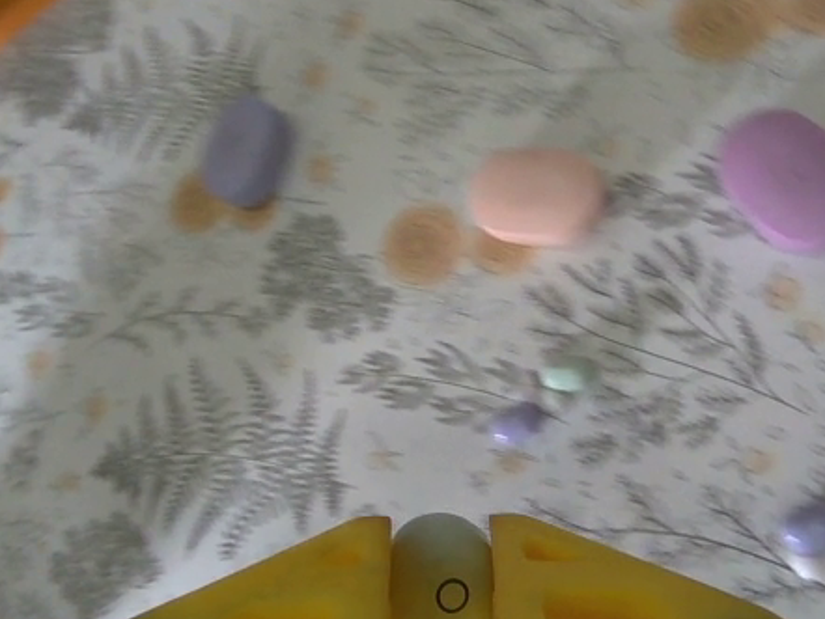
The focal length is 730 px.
Prompt: If the bluish case at (247,151) were pushed directly away from the centre of the photo, which way would it move in the image, left or right?
Response: left

Prompt: To make the centring error on the pink case at (538,194) worse, should the camera be rotated left or right?
Response: left

Prompt: Swinging the camera right or left: which one points it more at the purple case at (790,179)?
Response: right

